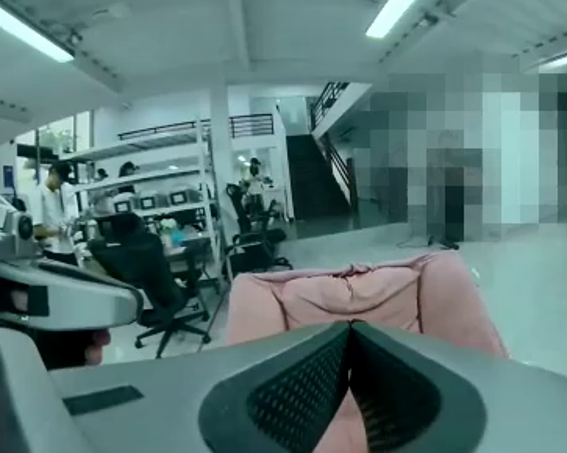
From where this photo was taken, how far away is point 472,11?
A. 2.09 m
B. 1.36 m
B
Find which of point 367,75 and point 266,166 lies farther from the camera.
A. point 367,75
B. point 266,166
B
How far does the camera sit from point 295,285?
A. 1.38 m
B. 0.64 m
B
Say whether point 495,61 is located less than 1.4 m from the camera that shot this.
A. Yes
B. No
B
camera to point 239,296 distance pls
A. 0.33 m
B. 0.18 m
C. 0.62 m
C
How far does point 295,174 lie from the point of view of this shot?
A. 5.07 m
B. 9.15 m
A
